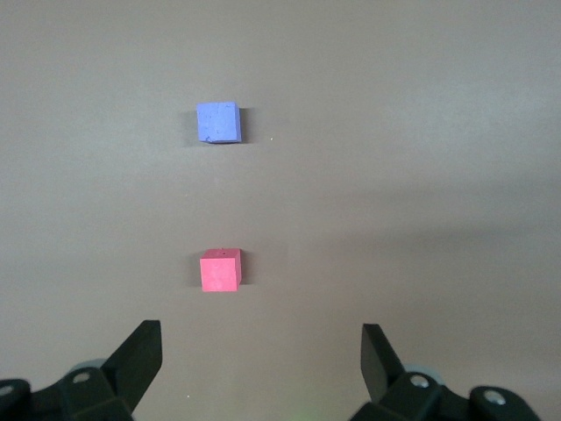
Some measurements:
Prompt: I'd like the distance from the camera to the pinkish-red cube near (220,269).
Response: The depth is 0.575 m.

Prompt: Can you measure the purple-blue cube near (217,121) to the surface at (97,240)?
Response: About 0.325 m.

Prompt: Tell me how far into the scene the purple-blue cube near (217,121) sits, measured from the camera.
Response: 0.533 m or so.

